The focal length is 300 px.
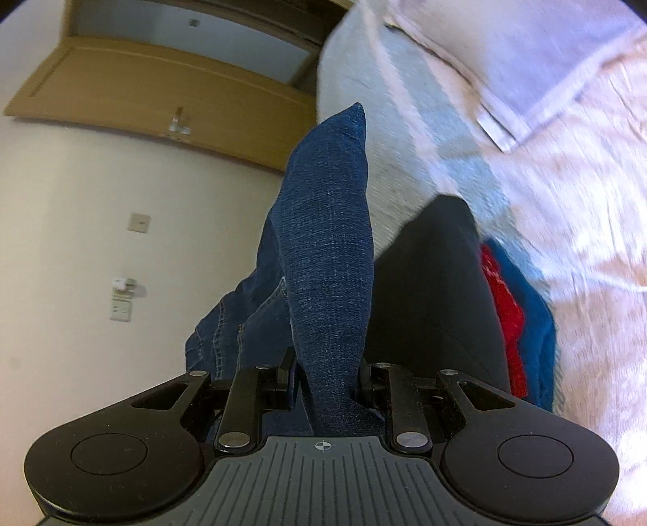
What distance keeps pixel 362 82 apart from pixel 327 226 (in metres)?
0.53

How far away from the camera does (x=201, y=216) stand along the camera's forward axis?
1285 mm

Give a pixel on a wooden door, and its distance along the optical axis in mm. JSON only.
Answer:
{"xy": [142, 93], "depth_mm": 1205}

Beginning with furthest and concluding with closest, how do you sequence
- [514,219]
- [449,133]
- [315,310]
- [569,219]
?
[449,133], [514,219], [569,219], [315,310]

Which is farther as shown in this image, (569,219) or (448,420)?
(569,219)

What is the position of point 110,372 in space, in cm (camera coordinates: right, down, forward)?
(-81.7, 35.7, 93.9)

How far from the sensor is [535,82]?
21.6 centimetres

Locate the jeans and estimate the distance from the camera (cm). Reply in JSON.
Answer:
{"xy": [328, 259], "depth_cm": 10.5}

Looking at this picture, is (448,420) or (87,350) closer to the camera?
(448,420)

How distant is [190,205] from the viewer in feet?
4.17

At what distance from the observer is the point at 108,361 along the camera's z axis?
946mm

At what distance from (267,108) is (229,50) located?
81.3 cm

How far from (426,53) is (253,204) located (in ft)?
3.89

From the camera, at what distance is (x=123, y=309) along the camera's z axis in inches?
40.52

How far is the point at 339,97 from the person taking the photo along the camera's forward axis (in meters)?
0.54

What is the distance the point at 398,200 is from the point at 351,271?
1.137 feet

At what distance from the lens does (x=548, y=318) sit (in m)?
0.23

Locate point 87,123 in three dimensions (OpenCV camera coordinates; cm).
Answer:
(-120.7, -82.9, 105.6)

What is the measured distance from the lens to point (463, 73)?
292 millimetres
